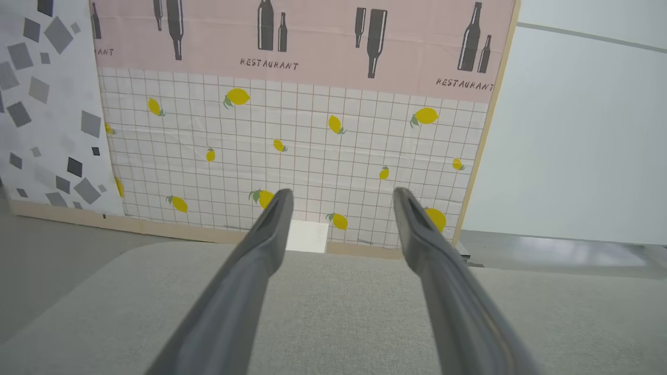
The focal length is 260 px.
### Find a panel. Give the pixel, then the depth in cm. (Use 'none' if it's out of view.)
<291, 140>, 83.3 centimeters

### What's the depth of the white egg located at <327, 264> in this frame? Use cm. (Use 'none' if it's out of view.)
none

